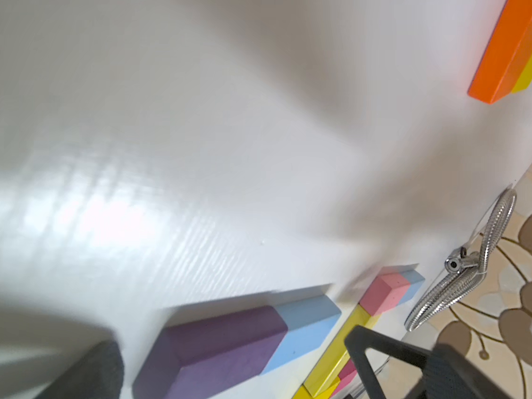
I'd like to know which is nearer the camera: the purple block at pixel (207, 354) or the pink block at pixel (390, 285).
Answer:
The purple block.
